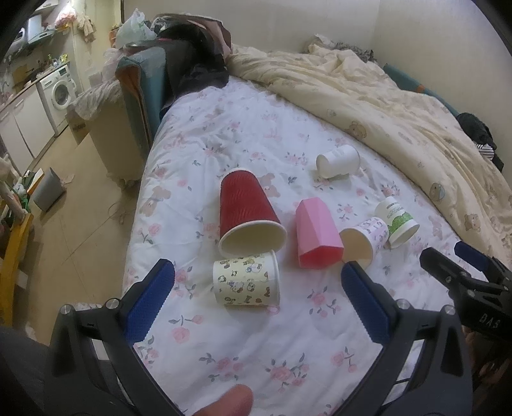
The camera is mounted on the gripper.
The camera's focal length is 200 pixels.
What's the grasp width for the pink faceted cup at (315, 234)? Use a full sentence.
A gripper closing on the pink faceted cup at (315, 234) needs an opening of about 58 millimetres.
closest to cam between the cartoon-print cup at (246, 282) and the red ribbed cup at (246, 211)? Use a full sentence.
Of the cartoon-print cup at (246, 282) and the red ribbed cup at (246, 211), the one in front from the camera's view is the cartoon-print cup.
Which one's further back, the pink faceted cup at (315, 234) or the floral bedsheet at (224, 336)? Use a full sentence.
Of the pink faceted cup at (315, 234) and the floral bedsheet, the camera is farther from the pink faceted cup.
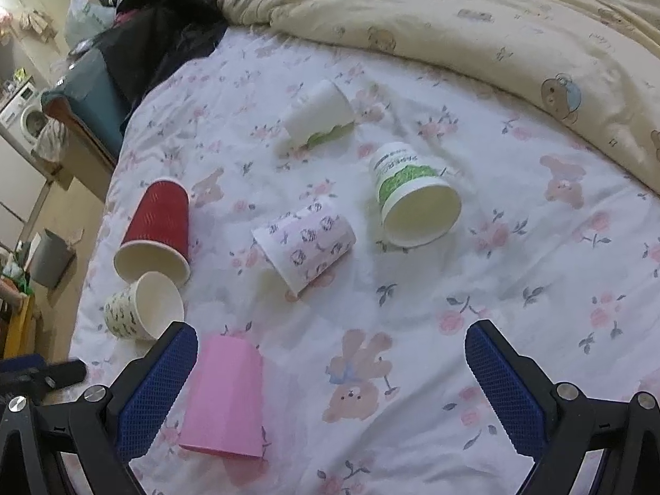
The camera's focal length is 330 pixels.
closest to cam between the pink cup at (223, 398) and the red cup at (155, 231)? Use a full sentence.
Of the pink cup at (223, 398) and the red cup at (155, 231), the one in front from the camera's view is the pink cup.
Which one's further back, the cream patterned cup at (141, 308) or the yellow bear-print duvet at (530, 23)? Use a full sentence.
Of the cream patterned cup at (141, 308) and the yellow bear-print duvet, the camera is farther from the yellow bear-print duvet.
